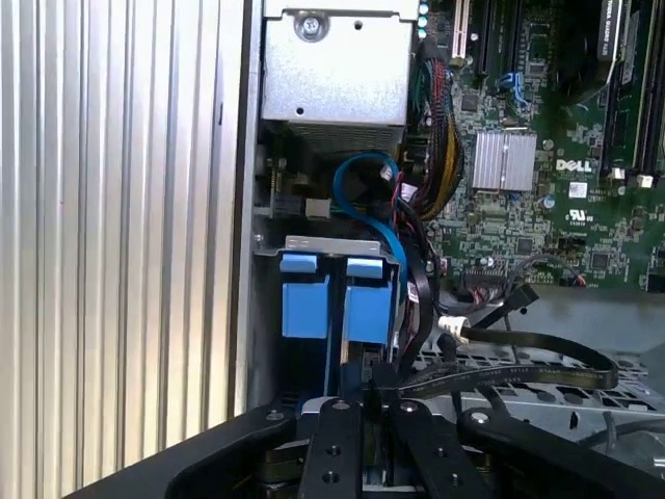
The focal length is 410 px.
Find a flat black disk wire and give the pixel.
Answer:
(537, 373)

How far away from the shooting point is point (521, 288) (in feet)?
0.965

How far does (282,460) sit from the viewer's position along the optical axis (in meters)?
0.102

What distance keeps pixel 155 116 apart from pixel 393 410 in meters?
0.330

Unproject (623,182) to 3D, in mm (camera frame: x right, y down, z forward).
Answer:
(209, -51, 292)

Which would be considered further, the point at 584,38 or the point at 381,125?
the point at 584,38

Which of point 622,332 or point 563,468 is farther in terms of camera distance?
point 622,332

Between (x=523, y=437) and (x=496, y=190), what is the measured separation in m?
0.246

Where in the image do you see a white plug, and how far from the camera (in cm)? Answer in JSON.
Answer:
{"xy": [449, 326], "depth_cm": 31.4}

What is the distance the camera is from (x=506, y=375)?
0.179 metres

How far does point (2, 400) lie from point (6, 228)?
161 mm

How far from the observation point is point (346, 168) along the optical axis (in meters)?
0.253

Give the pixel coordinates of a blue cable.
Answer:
[339,185]

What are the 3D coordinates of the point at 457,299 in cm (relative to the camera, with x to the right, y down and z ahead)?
(9.8, 3.6, 32.2)

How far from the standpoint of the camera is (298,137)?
21.0cm

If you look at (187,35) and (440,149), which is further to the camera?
(187,35)

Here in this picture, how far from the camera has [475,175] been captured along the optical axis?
30.5cm

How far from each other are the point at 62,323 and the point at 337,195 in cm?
29.1

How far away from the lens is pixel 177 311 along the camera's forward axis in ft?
1.184

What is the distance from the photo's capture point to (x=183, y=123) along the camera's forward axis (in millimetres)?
348
